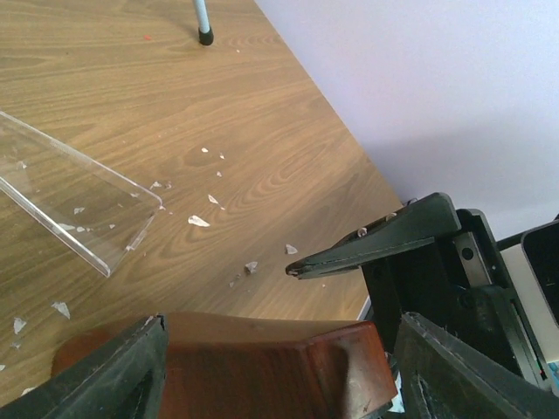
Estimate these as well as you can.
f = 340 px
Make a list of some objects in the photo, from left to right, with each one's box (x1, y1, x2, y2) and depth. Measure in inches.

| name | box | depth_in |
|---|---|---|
| clear plastic tray | [0, 111, 162, 277] | 10.8 |
| white paper scrap | [13, 318, 27, 334] | 8.3 |
| white paper scrap | [52, 302, 71, 319] | 9.0 |
| white paper scrap | [188, 215, 210, 227] | 13.0 |
| white paper scrap | [245, 261, 258, 274] | 13.8 |

